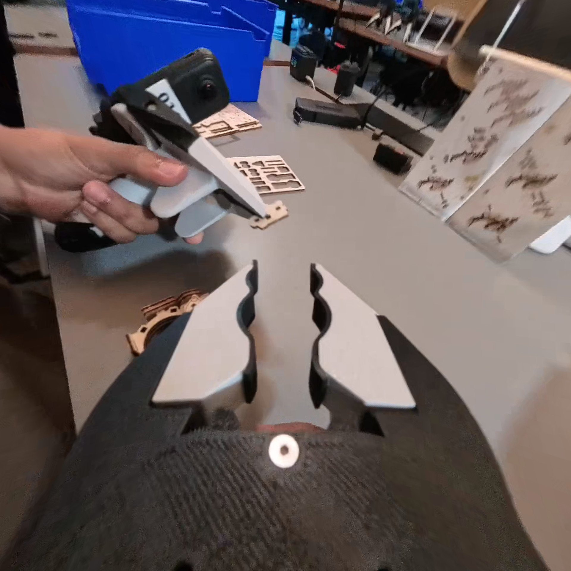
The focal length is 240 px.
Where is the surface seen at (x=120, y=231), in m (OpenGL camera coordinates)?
(-0.130, 0.042, -0.188)

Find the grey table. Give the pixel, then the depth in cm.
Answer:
(355, 247), 27.7 cm

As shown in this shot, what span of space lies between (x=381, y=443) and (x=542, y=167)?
0.378 m

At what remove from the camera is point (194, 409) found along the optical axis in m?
0.062

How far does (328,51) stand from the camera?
198.5 cm

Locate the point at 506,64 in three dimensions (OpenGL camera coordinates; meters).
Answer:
(0.253, 0.253, -0.274)

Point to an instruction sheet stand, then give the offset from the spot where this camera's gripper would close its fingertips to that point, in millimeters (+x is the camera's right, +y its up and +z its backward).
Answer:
(500, 173), offset (261, 122, -138)

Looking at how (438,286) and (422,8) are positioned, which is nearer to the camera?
(438,286)

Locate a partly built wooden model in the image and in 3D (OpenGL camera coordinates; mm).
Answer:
(164, 315), at (-84, -21, -165)

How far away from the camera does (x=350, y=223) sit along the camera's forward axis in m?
0.304

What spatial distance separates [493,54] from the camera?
287 millimetres

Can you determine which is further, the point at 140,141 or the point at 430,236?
the point at 430,236

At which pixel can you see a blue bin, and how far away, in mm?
(166,40), 360 mm

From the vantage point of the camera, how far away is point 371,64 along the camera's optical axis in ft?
6.429

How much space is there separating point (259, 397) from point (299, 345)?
0.163ft

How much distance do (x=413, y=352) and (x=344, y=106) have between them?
591 millimetres

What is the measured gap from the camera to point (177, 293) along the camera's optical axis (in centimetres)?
20.4

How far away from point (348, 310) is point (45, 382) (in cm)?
19.2

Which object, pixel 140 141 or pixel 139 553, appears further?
pixel 140 141

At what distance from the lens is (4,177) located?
16.1 centimetres

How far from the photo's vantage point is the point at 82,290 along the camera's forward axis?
0.632ft
